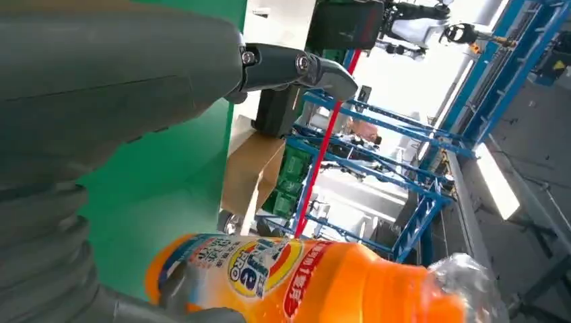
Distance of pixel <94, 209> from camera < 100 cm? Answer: yes
